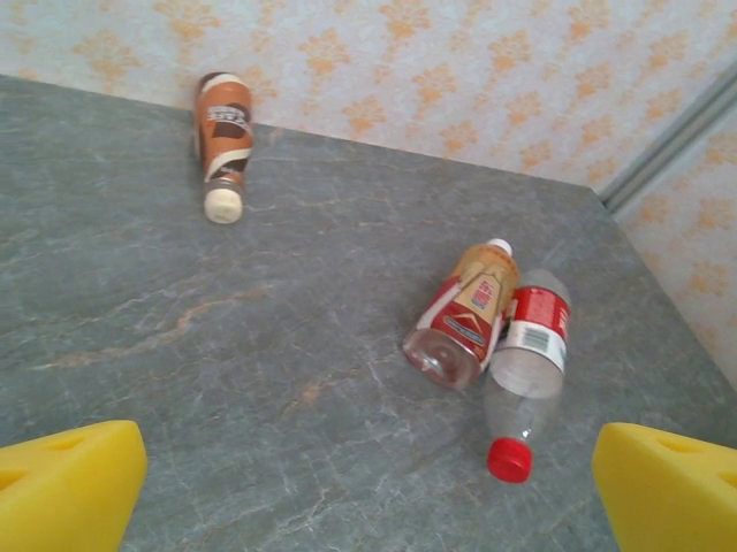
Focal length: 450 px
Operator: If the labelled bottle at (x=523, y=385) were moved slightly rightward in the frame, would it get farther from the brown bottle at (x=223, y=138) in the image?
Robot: yes
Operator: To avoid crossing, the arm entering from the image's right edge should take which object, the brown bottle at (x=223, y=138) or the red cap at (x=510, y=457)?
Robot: the red cap
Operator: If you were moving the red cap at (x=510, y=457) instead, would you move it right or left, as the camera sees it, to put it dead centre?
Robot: left
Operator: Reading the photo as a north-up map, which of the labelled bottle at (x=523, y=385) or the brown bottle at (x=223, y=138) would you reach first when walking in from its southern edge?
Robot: the labelled bottle
